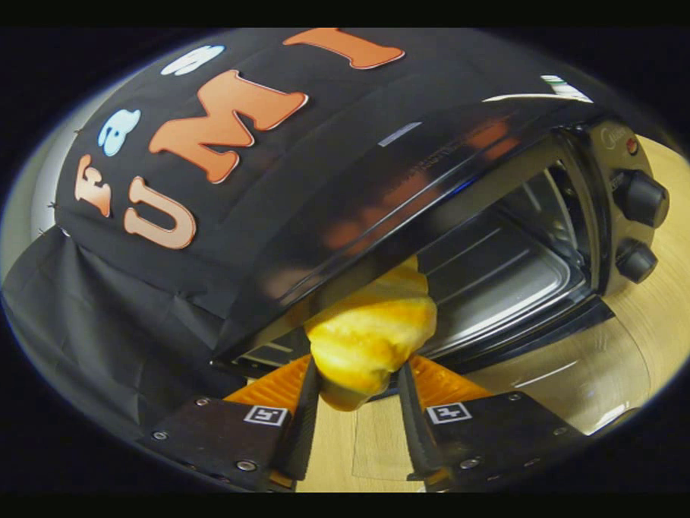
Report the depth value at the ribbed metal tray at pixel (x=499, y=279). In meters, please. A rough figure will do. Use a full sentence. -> The z-distance from the camera to the ribbed metal tray at pixel (x=499, y=279) is 0.17 m.
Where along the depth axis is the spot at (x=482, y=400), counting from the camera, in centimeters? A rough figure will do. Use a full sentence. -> The spot at (x=482, y=400) has a depth from the camera of 6 cm.
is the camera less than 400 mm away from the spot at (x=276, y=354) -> yes
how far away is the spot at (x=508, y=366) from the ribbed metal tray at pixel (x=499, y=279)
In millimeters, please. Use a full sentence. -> Going straight from the ribbed metal tray at pixel (x=499, y=279) to the spot at (x=508, y=366) covers 90 mm.
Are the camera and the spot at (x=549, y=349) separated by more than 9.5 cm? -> yes
